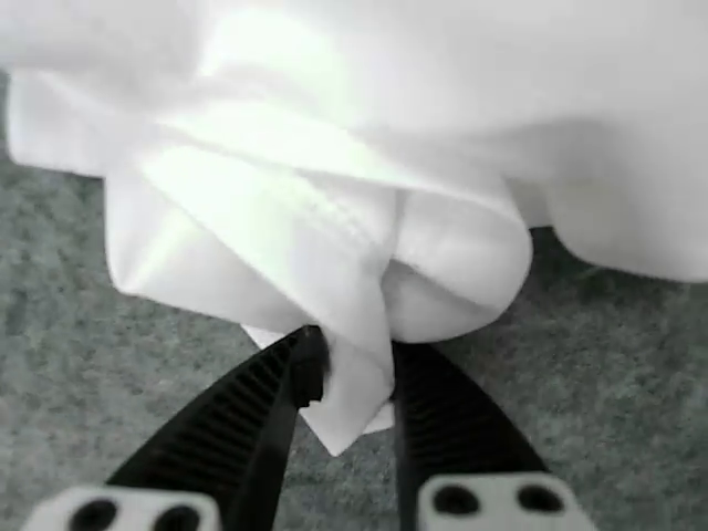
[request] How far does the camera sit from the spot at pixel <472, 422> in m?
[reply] 0.093 meters.
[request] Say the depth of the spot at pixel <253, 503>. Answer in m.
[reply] 0.086 meters.
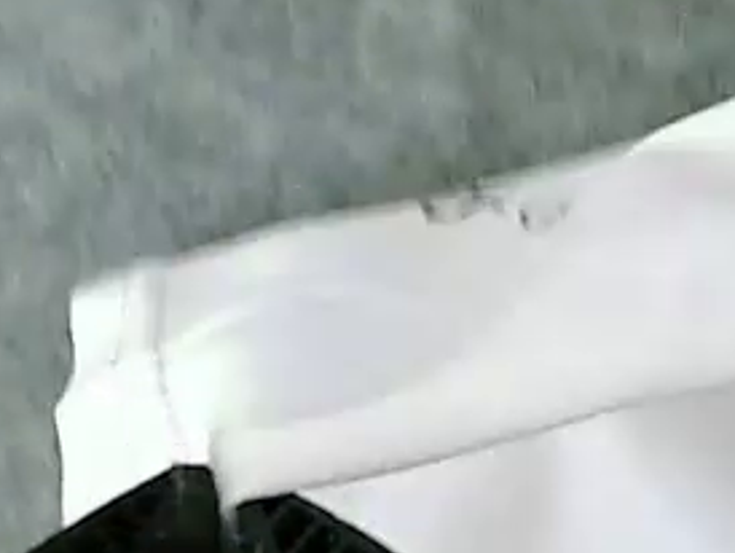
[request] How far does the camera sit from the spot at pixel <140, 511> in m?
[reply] 0.121 meters.
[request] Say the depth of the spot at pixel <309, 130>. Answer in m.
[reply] 0.251 meters.
